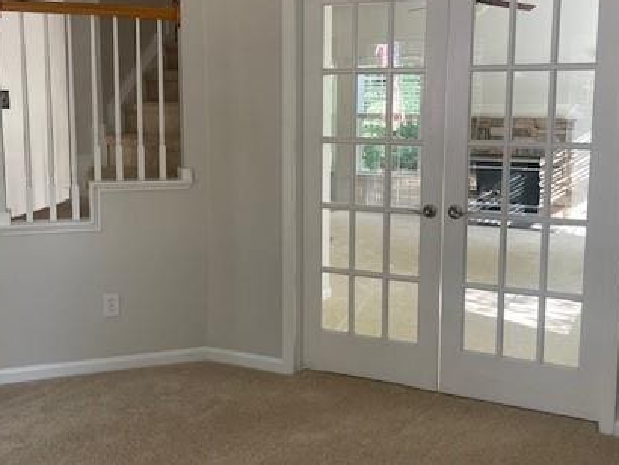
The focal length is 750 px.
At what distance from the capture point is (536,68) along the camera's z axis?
3146 mm

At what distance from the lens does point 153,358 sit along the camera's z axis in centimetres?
403

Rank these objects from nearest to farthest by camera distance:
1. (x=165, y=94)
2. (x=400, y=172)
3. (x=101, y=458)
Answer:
1. (x=101, y=458)
2. (x=400, y=172)
3. (x=165, y=94)

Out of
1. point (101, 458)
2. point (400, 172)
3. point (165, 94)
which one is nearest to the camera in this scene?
point (101, 458)

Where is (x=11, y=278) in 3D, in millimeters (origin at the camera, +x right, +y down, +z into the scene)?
(-1452, 222, 3712)

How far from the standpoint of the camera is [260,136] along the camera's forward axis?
12.5 feet

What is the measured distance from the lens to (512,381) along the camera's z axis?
3.45 meters

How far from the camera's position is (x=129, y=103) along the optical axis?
4.55 m

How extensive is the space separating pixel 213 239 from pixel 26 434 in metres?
1.32

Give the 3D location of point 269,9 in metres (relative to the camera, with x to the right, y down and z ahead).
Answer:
(-0.20, -1.09, 3.66)

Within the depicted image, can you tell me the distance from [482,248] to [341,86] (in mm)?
1020

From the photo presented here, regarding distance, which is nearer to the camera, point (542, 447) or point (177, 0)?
point (542, 447)

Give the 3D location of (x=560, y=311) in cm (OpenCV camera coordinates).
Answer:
(110, 34, 329)

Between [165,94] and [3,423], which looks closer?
[3,423]

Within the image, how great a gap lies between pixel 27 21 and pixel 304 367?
9.22 ft

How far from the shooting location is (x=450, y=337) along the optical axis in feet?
11.6

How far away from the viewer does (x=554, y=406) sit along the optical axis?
3.36 metres

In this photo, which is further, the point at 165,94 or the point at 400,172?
the point at 165,94

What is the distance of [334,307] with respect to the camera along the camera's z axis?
3844 millimetres

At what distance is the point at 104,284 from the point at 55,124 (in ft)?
4.70

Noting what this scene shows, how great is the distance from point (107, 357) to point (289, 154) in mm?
1411

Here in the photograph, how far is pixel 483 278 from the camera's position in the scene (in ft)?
11.3

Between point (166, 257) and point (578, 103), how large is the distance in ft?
7.10
